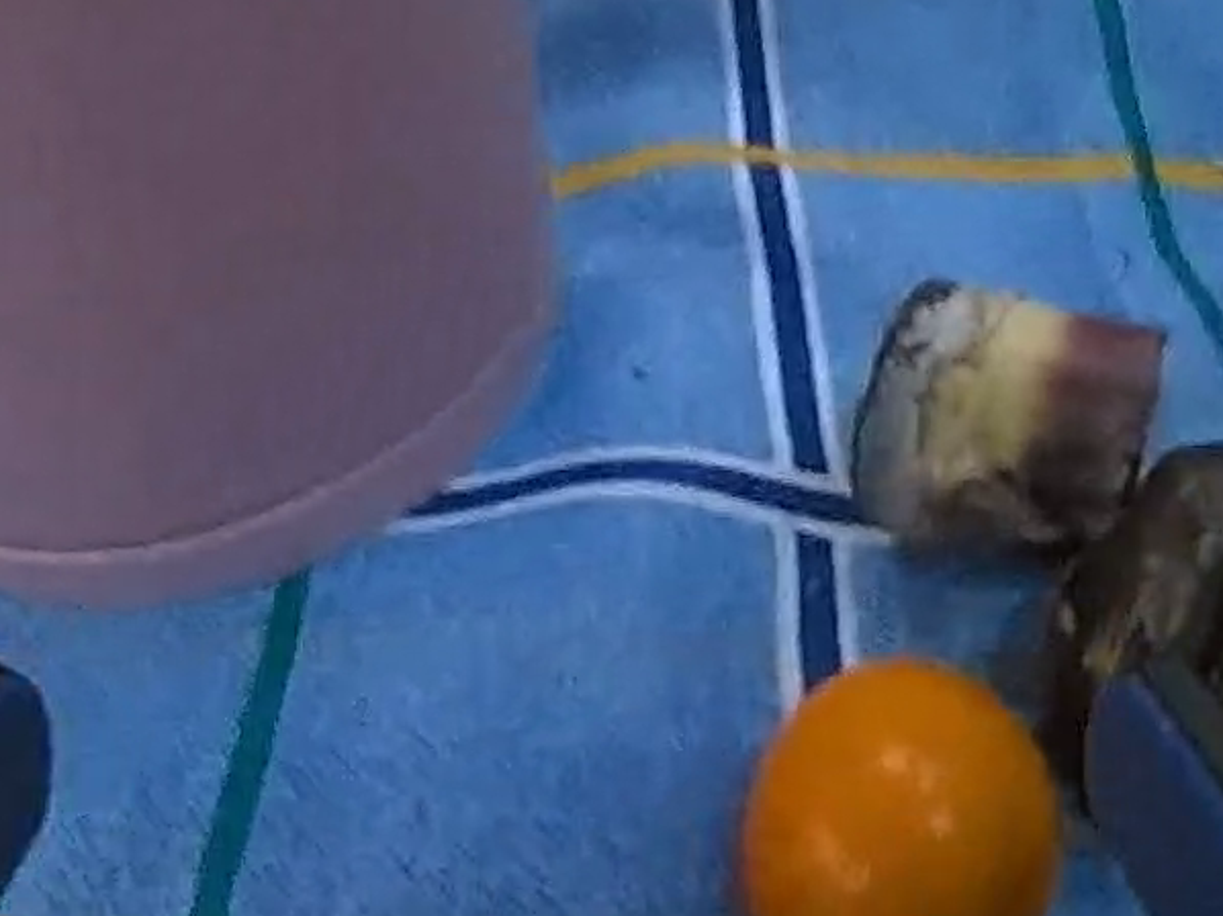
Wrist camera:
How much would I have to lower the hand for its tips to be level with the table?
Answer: 2.8 cm
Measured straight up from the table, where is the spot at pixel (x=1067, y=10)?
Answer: 1.7 cm
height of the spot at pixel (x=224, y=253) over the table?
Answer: 5.3 cm
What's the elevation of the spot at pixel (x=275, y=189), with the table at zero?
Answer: 5.8 cm
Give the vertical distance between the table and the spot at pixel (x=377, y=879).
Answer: 0.0 cm
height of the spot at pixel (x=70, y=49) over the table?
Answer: 8.5 cm
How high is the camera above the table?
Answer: 13.8 cm
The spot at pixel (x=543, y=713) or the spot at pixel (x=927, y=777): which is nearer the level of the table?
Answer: The spot at pixel (x=543, y=713)
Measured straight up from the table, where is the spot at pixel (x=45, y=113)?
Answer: 7.9 cm
